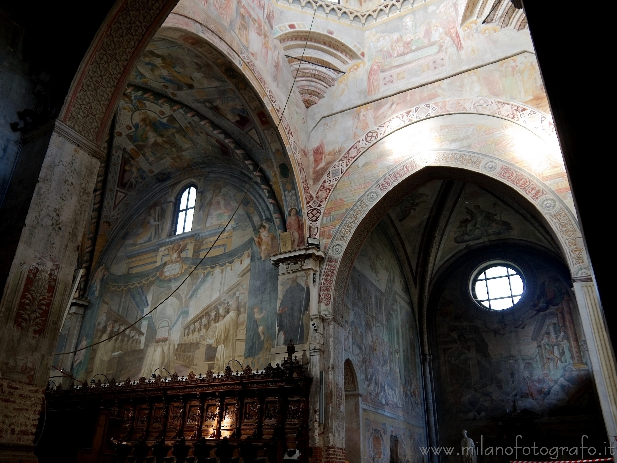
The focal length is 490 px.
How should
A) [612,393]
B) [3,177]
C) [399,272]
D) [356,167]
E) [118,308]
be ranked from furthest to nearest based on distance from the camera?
1. [399,272]
2. [118,308]
3. [356,167]
4. [612,393]
5. [3,177]

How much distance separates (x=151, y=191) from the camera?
639 inches

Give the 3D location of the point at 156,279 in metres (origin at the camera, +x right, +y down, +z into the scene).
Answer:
(-4.58, 1.43, 14.76)

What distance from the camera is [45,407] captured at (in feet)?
14.9

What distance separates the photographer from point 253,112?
475 inches

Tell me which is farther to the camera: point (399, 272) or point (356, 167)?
point (399, 272)

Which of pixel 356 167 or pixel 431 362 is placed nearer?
pixel 356 167

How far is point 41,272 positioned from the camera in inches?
188

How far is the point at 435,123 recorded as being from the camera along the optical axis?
11.9 m

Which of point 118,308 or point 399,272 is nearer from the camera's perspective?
point 118,308

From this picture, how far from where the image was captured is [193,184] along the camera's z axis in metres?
15.7

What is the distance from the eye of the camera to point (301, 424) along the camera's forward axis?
1000 centimetres

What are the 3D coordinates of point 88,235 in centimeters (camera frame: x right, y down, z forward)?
(-682, 13, 1521)

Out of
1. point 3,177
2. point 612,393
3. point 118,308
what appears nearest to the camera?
point 3,177

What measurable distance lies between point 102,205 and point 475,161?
11.1 metres

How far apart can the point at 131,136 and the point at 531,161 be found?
10.9m

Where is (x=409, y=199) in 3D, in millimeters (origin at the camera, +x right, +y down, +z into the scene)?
(3340, -1054, 16234)

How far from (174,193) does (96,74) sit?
10.5 meters

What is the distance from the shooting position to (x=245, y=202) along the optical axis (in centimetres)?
1430

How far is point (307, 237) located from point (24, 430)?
824cm

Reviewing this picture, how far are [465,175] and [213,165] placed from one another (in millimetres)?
7680

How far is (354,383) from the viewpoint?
13.1 m

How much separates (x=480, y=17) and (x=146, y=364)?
41.3 ft
